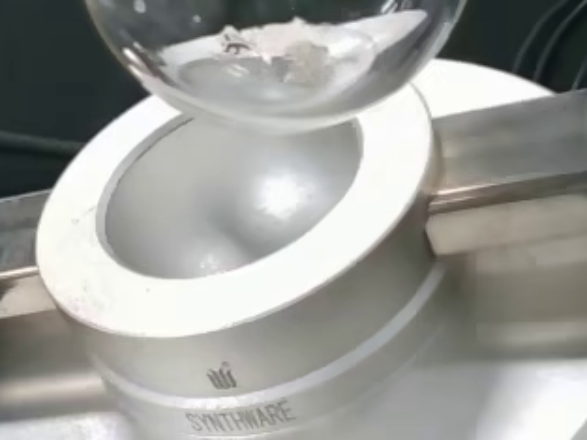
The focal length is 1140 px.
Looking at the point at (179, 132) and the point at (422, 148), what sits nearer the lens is the point at (422, 148).
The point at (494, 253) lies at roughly 21.1 cm from the camera.
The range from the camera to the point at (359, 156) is 20.8 cm.
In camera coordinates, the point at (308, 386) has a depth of 19.5 cm.
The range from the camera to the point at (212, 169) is 22.9 cm.
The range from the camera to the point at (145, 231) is 22.1 cm.
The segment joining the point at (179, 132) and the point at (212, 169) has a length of 1.1 cm.
